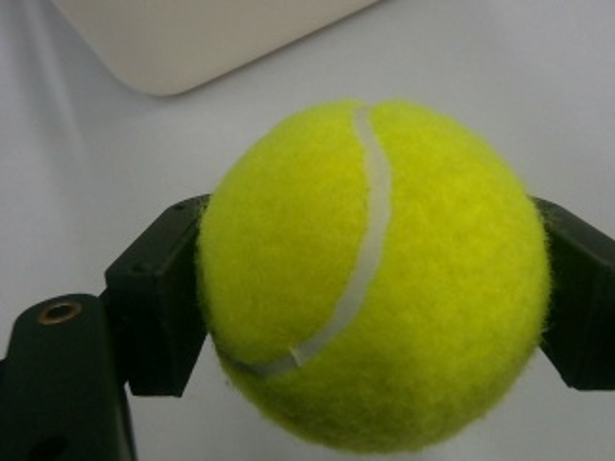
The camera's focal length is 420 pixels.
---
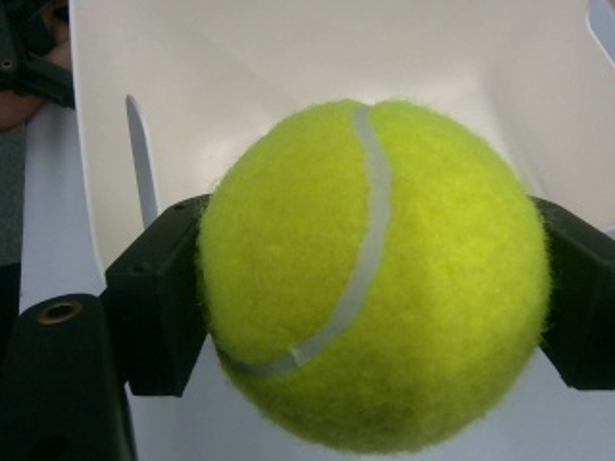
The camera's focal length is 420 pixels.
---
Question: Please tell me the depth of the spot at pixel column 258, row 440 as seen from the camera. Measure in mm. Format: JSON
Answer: {"value_mm": 243}

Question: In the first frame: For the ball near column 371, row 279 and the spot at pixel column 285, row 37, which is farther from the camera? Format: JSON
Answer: {"value": "spot at pixel column 285, row 37"}

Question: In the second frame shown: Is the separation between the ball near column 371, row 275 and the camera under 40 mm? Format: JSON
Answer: {"value": false}

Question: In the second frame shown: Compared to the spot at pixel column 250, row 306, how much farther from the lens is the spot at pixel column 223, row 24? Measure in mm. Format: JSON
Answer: {"value_mm": 165}

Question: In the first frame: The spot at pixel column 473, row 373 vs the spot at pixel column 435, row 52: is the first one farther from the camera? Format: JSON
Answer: {"value": false}

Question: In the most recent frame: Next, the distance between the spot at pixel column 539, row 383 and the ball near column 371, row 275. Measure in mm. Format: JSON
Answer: {"value_mm": 241}

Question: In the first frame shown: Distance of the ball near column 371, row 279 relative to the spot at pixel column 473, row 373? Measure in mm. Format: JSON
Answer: {"value_mm": 22}

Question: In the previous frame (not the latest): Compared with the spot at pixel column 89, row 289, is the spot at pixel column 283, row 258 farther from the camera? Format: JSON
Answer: {"value": false}

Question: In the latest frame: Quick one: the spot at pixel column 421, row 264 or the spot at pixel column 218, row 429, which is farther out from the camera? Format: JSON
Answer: {"value": "spot at pixel column 218, row 429"}

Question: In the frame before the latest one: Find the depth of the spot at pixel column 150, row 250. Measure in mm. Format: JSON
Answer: {"value_mm": 80}

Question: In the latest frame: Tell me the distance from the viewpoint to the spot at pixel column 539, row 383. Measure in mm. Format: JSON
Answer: {"value_mm": 244}

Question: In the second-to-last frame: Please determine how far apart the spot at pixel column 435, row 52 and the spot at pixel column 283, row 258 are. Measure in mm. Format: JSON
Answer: {"value_mm": 227}

